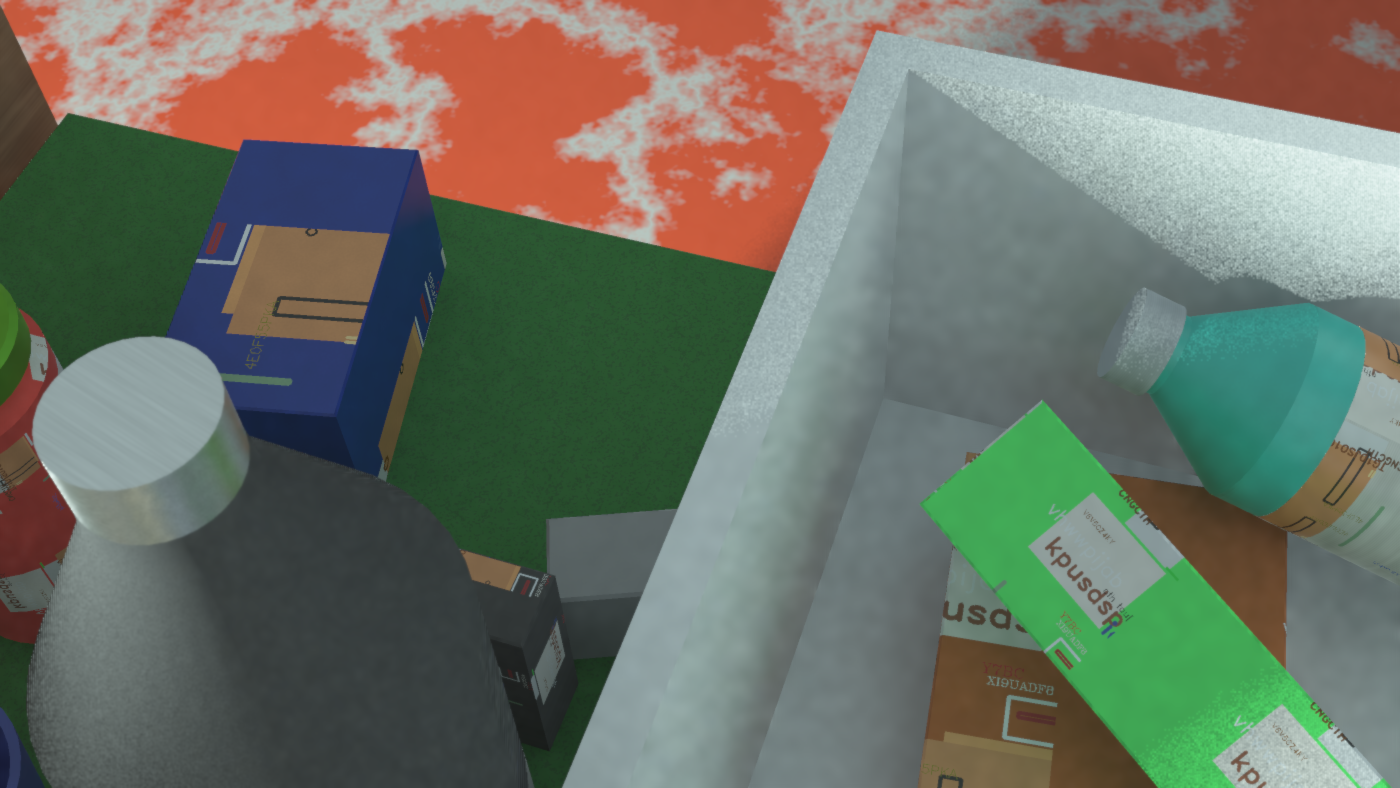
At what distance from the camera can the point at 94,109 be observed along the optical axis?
5.700 ft

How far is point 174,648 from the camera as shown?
28.4cm

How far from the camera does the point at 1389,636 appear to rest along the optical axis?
57.5 cm

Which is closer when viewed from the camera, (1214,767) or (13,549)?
(1214,767)

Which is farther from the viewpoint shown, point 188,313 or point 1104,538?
point 188,313

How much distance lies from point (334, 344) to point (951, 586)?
0.228 meters

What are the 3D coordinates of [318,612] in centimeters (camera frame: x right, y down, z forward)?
(-6.6, 3.8, 29.4)

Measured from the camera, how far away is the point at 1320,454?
0.480 m

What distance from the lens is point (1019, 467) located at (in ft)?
1.524

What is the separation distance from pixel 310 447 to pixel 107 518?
12.77 inches

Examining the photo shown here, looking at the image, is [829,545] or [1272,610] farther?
[829,545]

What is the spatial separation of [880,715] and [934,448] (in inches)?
4.36

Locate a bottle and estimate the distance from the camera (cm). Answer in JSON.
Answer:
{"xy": [1277, 415], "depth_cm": 48.0}

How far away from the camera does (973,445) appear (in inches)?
24.75

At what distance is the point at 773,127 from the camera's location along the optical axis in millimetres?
1681

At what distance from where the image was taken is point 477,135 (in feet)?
5.551

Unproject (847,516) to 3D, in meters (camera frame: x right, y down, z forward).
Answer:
(0.053, 0.044, 0.613)

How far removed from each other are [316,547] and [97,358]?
0.049m
